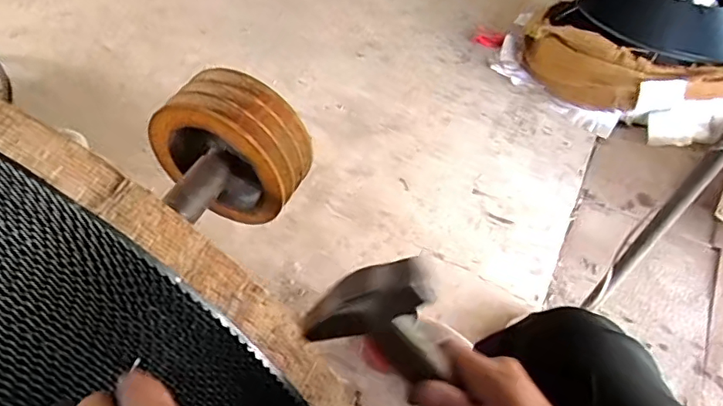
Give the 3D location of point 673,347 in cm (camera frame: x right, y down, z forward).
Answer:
(58.5, 27.1, 101.9)

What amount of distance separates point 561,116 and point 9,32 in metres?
1.530

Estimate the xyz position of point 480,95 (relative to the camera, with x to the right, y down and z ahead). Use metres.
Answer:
(0.321, -0.290, 1.463)

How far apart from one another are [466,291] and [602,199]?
17.08 inches

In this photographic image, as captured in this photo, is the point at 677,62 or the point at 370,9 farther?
the point at 370,9

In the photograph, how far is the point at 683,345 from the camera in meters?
1.020

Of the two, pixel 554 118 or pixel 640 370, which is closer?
pixel 640 370

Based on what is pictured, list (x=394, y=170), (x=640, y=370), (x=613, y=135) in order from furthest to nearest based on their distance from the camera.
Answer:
(x=613, y=135)
(x=394, y=170)
(x=640, y=370)

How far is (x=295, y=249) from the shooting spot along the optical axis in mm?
1114

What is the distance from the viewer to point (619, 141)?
4.494 ft

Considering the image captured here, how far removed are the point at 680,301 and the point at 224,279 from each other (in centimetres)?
103.6

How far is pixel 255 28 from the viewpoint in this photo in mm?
1493

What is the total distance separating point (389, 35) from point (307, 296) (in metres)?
0.904

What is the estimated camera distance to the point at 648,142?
1394mm

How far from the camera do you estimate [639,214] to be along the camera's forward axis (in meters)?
1.217

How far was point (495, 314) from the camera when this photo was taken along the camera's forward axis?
1027 mm

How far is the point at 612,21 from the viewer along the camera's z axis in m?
1.360

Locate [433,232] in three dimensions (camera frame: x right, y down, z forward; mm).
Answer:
(154, 63, 1161)

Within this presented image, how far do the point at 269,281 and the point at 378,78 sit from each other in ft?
2.257

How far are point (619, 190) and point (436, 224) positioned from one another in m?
0.452

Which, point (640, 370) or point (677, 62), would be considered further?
point (677, 62)

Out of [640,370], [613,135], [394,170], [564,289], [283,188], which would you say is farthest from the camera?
[613,135]

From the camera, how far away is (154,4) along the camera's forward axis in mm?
1665
